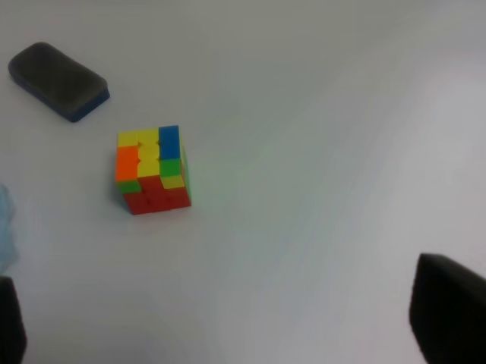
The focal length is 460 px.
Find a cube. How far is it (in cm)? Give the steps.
Position in the image: (153, 168)
Edges: (146, 128), (156, 211)
Size in the image = √((156 − 146)² + (211 − 128)²) = 84 px
Actual size ≈ 7.6 cm
Depth = focal length × actual size ÷ size in the image = 460 × 7.6 ÷ 84 = 41.6 cm
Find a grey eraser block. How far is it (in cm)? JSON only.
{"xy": [61, 83], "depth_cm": 51.2}
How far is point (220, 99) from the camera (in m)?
0.514
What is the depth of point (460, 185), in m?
0.443
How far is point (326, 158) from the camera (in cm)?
46.5
